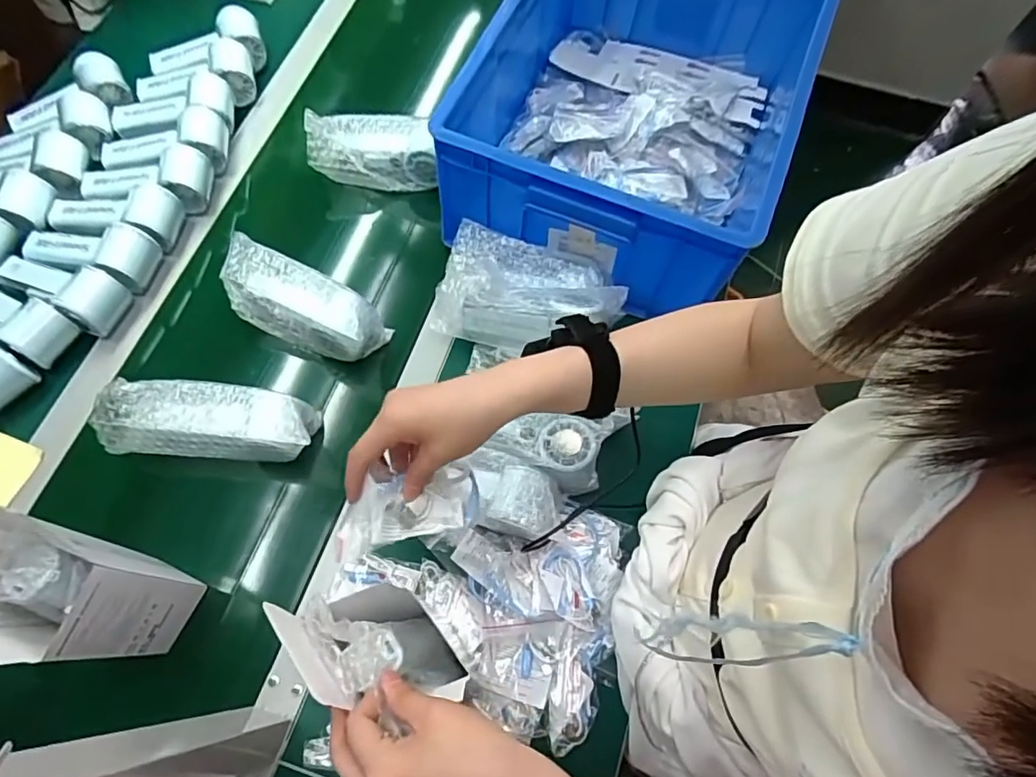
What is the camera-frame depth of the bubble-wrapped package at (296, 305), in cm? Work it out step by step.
Edge pixels: (222, 267), (382, 347)
Real size across the line of sight ≈ 20.4 cm
Size in the image = √((382 - 222)² + (347 - 267)²) = 179 px
Focal length ≈ 550 px
Distance from the camera = focal length · real size / size in the image = 550 · 20.4 / 179 = 62.7 cm
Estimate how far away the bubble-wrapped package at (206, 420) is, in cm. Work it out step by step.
Edge pixels: (90, 416), (320, 428)
Real size across the line of sight ≈ 23.7 cm
Size in the image = √((320 - 90)² + (428 - 416)²) = 230 px
Distance from the camera = focal length · real size / size in the image = 550 · 23.7 / 230 = 56.7 cm
